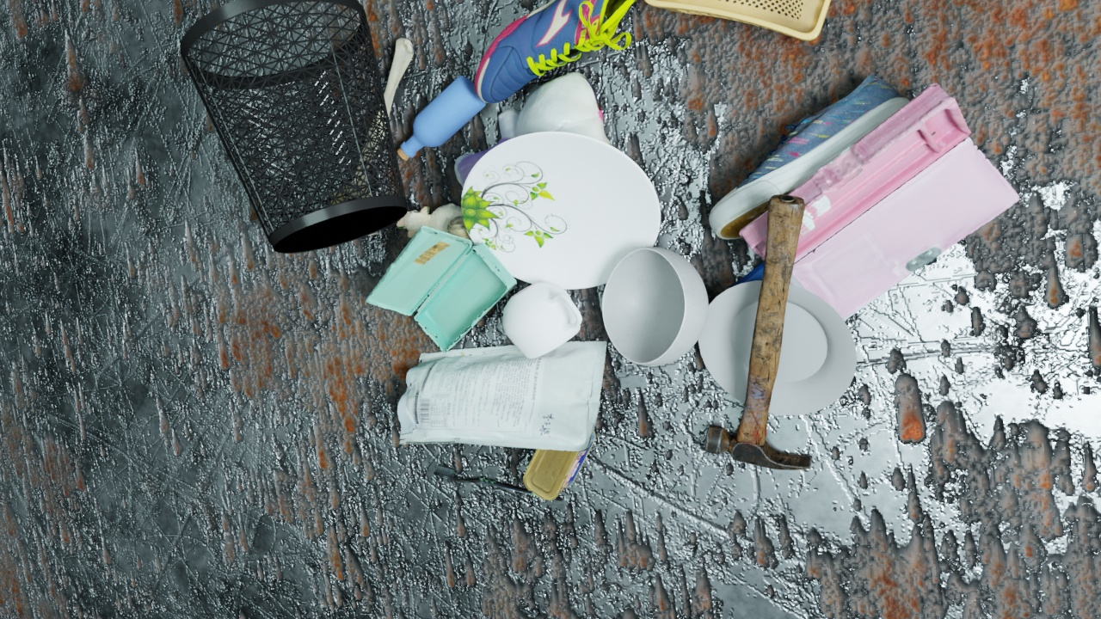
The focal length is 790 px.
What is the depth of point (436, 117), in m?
0.98
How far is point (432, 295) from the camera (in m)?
0.95
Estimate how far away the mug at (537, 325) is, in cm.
94.9
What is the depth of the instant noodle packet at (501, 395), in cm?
99.9
